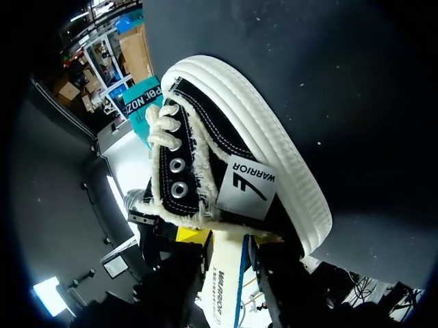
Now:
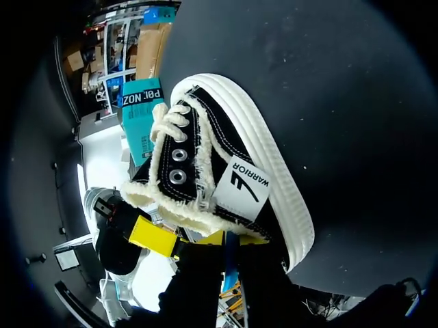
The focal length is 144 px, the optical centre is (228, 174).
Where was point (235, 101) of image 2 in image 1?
[220, 83]
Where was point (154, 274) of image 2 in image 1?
hidden
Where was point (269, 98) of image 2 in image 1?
[257, 67]
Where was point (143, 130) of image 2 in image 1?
hidden
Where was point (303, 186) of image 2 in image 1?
[321, 165]
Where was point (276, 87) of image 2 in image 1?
[260, 52]
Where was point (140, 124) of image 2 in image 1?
hidden
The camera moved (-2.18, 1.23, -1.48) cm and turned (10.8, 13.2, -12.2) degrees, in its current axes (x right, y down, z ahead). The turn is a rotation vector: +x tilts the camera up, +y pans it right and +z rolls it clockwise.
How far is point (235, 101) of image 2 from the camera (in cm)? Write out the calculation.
Same point in image 1: (220, 83)
Lens distortion: too large to triangulate
Estimated depth ≈ 11.7 cm
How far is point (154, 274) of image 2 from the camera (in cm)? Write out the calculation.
Same point in image 1: hidden, so can't triangulate
Estimated depth ≈ 234.8 cm
